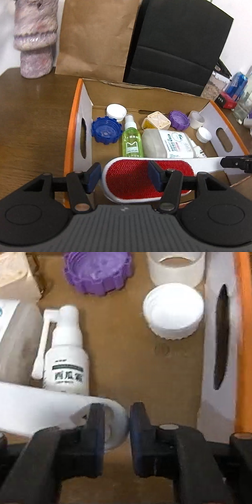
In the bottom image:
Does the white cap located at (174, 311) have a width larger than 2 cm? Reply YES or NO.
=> YES
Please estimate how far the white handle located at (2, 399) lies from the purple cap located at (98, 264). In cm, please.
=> 13.8 cm
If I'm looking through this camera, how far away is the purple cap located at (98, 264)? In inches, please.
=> 10.4 in
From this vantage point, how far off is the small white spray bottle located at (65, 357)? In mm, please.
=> 209 mm
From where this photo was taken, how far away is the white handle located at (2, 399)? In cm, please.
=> 16.4 cm
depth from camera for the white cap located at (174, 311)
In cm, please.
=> 23.3 cm
